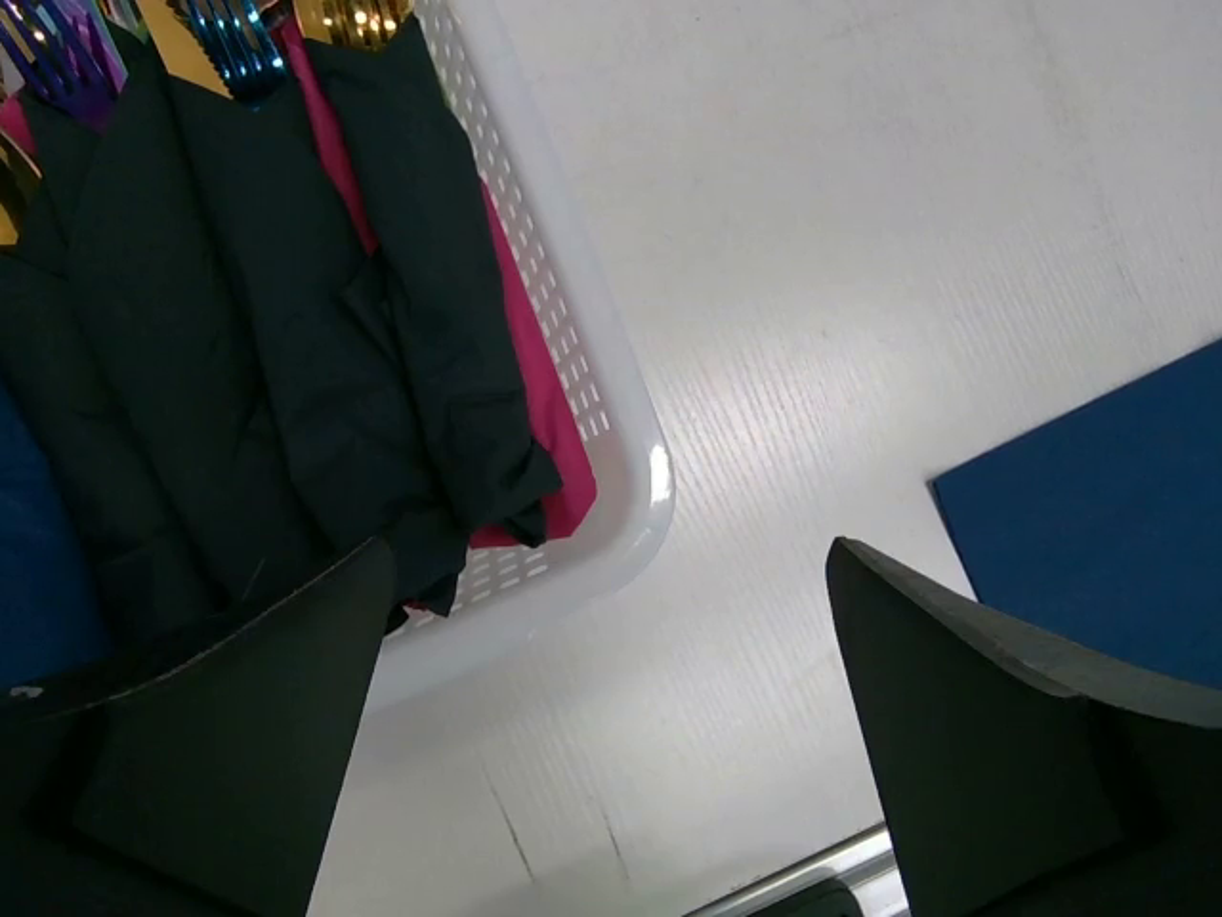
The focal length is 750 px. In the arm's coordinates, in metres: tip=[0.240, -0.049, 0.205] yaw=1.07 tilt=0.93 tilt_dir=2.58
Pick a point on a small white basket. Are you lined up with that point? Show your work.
Small white basket: at (516, 591)
Where the gripper would land if lowered vertically: (588, 535)
Error right in the picture: about -0.023 m
Error up in the picture: about -0.018 m
Picture right, in the arm's axes = (cos(yaw), sin(yaw)) = (cos(1.07), sin(1.07)) = (0.480, 0.877)
Picture up, in the arm's axes = (-sin(yaw), cos(yaw)) = (-0.877, 0.480)
Move = error right * picture right + error up * picture up = -0.023 * (0.480, 0.877) + (-0.018) * (-0.877, 0.480) = (0.005, -0.029) m
Goal = tip + move = (0.240, -0.049) + (0.005, -0.029) = (0.245, -0.078) m
Length of the move = sqrt(0.005^2 + (-0.029)^2) = 0.029 m
Lined up (within 0.02 m)? 0.029 >= 0.02, so no
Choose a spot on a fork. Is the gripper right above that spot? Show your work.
Fork: at (62, 71)
Where the gripper would land if lowered vertically: (588, 535)
Error right in the picture: about -0.172 m
Error up in the picture: about 0.151 m
Picture right, in the arm's axes = (cos(yaw), sin(yaw)) = (cos(1.07), sin(1.07)) = (0.480, 0.877)
Picture up, in the arm's axes = (-sin(yaw), cos(yaw)) = (-0.877, 0.480)
Move = error right * picture right + error up * picture up = -0.172 * (0.480, 0.877) + 0.151 * (-0.877, 0.480) = (-0.215, -0.078) m
Goal = tip + move = (0.240, -0.049) + (-0.215, -0.078) = (0.025, -0.127) m
Length of the move = sqrt((-0.215)^2 + (-0.078)^2) = 0.229 m
Lined up (within 0.02 m)? 0.229 >= 0.02, so no
